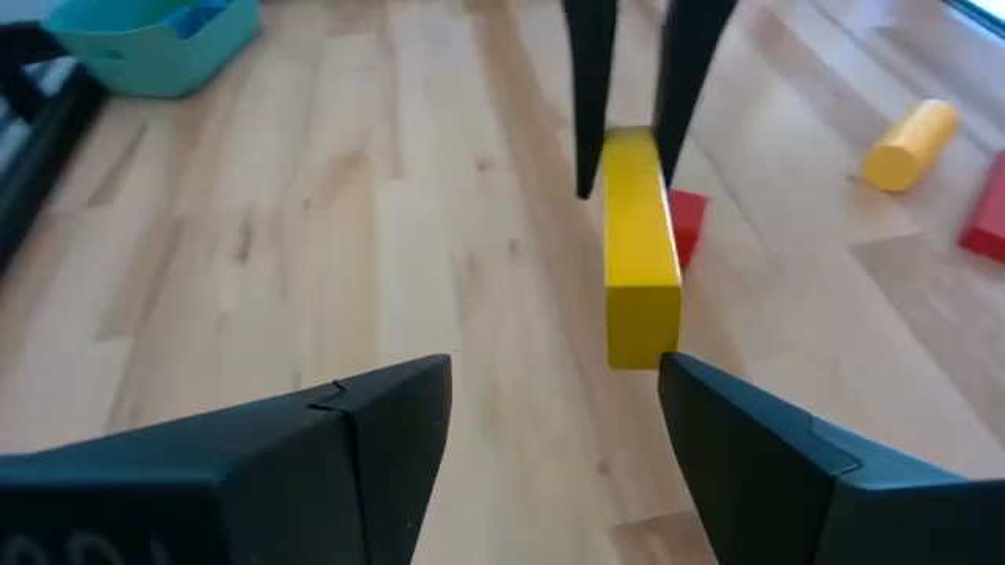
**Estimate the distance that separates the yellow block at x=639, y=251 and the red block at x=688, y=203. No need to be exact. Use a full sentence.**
The Euclidean distance from the yellow block at x=639, y=251 to the red block at x=688, y=203 measures 17 cm.

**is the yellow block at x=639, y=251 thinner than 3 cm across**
Yes.

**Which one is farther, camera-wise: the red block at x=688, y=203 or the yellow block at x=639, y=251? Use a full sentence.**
Of the red block at x=688, y=203 and the yellow block at x=639, y=251, the more distant from the viewpoint is the red block.

